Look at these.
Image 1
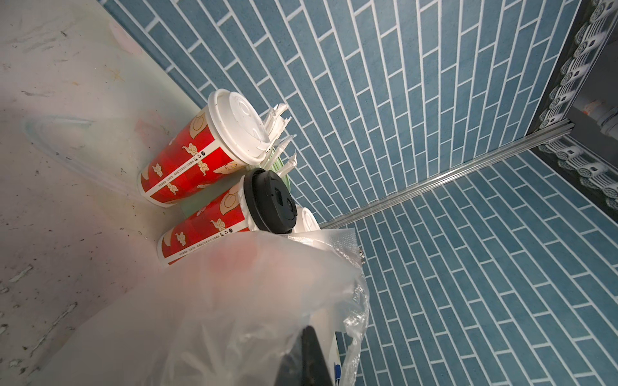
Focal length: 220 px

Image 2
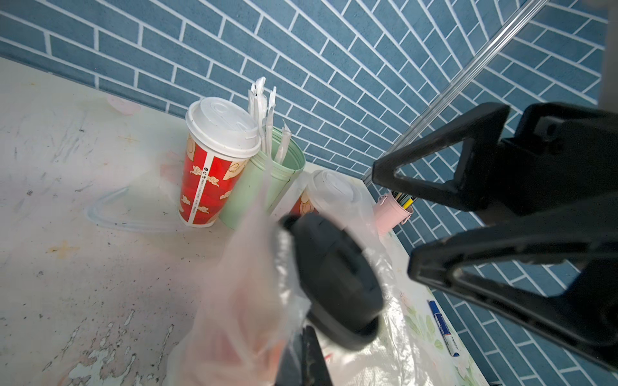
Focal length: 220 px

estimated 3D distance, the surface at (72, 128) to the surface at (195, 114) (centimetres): 25.9
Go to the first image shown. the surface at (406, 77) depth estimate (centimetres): 55.6
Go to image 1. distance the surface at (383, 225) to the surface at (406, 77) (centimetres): 51.6
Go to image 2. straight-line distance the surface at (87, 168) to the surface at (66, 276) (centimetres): 15.7
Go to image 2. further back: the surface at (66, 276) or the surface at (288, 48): surface at (288, 48)
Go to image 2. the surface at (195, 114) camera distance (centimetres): 24.6
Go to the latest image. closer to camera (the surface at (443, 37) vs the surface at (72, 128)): surface at (72, 128)
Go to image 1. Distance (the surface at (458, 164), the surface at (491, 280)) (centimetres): 41.0
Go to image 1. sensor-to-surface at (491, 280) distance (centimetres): 65.5
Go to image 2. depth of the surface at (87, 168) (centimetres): 31.7
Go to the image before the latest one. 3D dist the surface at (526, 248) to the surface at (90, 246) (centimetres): 99.6
